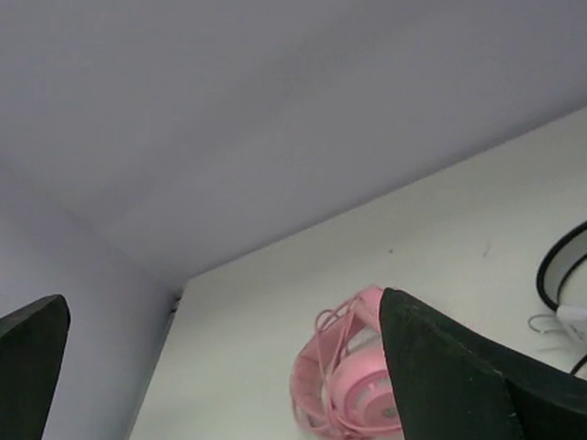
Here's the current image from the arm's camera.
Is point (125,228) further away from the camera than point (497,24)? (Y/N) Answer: Y.
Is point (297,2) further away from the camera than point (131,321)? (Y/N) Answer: N.
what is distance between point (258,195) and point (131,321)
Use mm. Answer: 389
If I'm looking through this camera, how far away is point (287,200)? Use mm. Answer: 954
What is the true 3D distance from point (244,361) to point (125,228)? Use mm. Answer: 407
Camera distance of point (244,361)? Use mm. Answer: 844
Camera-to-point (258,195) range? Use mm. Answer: 955
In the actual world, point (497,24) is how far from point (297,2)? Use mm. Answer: 242
